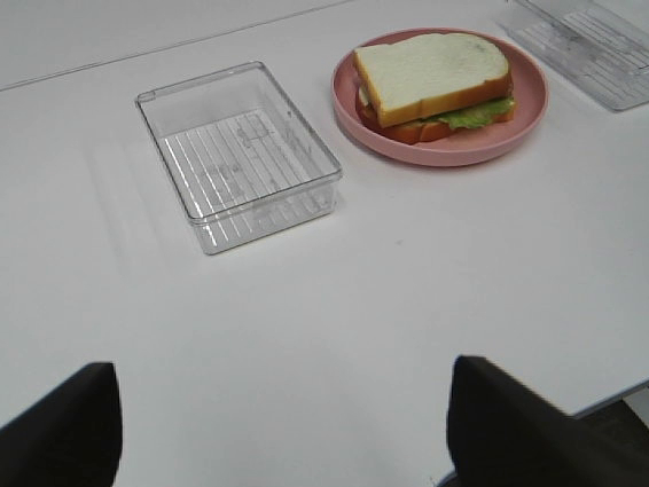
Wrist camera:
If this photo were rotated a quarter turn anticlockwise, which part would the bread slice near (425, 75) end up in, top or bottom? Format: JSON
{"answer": "top"}
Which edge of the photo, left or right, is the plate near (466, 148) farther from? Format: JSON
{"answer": "left"}
